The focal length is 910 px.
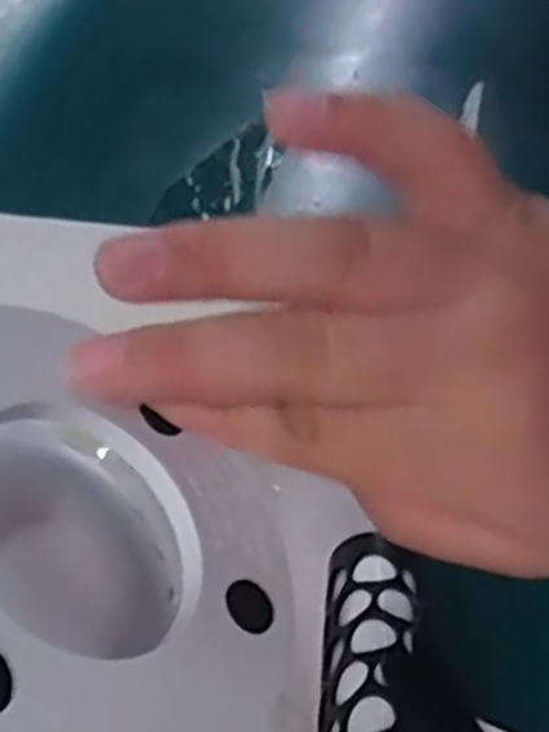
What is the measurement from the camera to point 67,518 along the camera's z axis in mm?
175

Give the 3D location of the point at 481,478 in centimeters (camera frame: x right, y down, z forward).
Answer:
(3.8, 2.1, 17.0)

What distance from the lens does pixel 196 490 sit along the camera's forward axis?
7.09 inches

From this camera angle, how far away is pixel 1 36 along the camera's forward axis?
47.2cm

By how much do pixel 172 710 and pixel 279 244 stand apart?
3.17 inches

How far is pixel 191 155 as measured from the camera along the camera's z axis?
1.325 feet

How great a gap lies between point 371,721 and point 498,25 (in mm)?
393

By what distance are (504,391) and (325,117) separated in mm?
59

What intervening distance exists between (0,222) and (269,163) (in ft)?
0.393

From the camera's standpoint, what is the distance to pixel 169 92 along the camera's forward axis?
0.434 m

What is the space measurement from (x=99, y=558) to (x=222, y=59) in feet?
1.116

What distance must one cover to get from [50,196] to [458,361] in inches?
10.69

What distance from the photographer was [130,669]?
14.5 cm

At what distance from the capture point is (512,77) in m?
0.440

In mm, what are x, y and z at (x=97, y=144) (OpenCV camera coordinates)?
(-80, -99, 409)

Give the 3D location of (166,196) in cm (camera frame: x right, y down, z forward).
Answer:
(-4.7, -7.3, 39.3)

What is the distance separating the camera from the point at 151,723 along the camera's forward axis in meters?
0.143

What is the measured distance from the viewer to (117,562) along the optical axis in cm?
18.0
